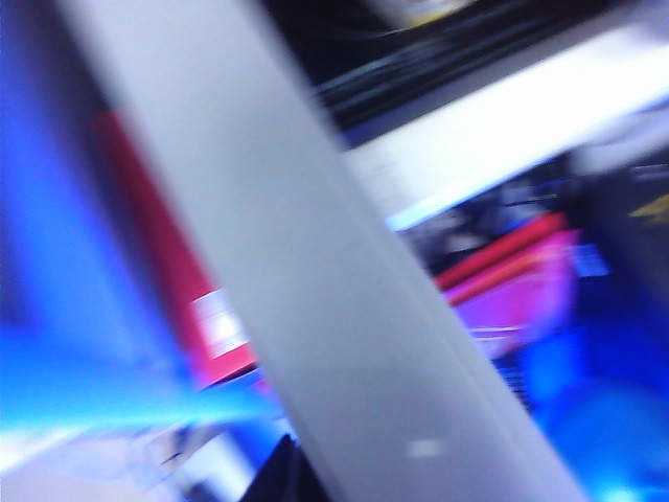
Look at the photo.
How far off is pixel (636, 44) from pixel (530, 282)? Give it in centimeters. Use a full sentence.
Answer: The segment joining pixel (530, 282) and pixel (636, 44) has a length of 29.5 centimeters.
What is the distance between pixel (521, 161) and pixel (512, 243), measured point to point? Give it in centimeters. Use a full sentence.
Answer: The estimated distance from pixel (512, 243) to pixel (521, 161) is 18.2 centimeters.
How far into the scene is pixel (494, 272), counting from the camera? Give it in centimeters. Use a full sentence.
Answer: The distance between the lens and pixel (494, 272) is 57.3 centimeters.
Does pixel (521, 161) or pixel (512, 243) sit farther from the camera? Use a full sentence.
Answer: Between pixel (521, 161) and pixel (512, 243), the greater distance from the camera belongs to pixel (512, 243).
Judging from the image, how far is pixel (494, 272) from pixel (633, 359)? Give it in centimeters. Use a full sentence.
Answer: From pixel (494, 272) to pixel (633, 359) it is 26.5 centimeters.
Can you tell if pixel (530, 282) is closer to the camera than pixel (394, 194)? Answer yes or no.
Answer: no
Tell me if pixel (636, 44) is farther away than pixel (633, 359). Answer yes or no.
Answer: no
